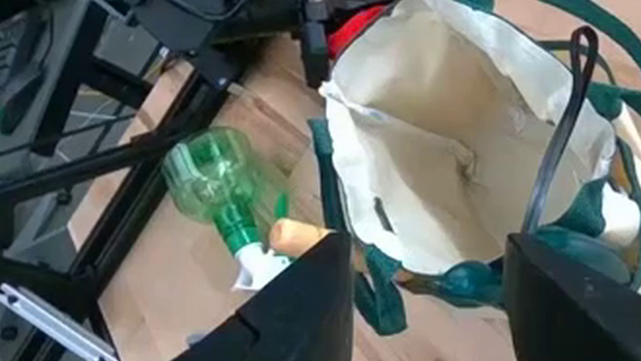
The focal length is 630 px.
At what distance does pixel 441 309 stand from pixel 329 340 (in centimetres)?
38.5

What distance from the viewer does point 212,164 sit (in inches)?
24.06

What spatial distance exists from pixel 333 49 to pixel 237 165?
0.151m

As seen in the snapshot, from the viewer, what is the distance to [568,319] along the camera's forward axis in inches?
3.03

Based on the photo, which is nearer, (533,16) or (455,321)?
(455,321)

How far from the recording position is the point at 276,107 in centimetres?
68.2

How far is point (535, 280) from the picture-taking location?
0.286ft

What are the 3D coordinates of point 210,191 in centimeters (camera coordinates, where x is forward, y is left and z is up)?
(60.4, 10.1, -0.9)

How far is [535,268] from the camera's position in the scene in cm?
8.7

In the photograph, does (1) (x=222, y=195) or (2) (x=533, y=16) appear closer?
(2) (x=533, y=16)

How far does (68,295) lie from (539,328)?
2.546 ft

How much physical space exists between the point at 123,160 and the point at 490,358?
0.497 metres

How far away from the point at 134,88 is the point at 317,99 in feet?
3.875

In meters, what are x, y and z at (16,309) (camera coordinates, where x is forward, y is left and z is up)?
(0.737, 0.335, -0.142)

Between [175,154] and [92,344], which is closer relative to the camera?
[175,154]

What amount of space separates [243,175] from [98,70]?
1.147 meters

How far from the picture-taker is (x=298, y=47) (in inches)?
27.43

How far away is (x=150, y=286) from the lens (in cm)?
73.0

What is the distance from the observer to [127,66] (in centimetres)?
173.8

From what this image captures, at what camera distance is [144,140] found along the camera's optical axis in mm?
756

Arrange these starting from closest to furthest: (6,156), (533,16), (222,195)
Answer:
(533,16)
(222,195)
(6,156)

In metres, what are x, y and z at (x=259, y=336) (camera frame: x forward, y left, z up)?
(0.070, 0.006, -0.017)

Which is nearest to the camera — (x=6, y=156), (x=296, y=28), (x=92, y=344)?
(x=296, y=28)
